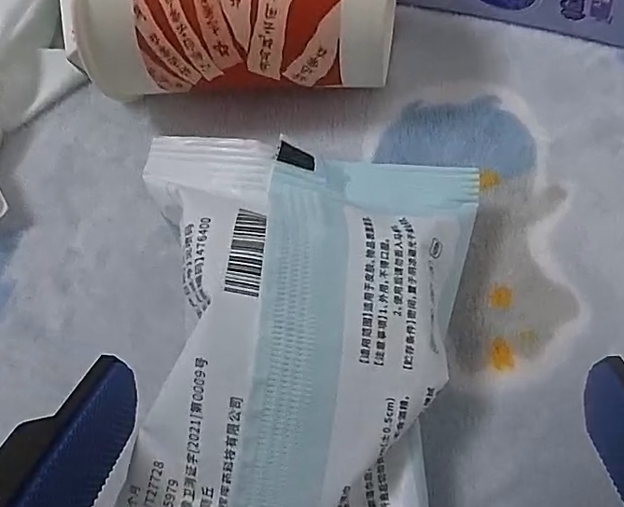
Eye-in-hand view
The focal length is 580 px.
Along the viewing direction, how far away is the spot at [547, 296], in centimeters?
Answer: 12.9
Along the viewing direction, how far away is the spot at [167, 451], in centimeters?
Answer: 9.8
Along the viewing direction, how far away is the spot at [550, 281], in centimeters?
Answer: 13.1
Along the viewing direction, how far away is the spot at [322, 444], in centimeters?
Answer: 9.5
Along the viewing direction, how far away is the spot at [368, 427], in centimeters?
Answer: 9.7
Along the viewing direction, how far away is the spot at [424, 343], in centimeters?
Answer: 10.5
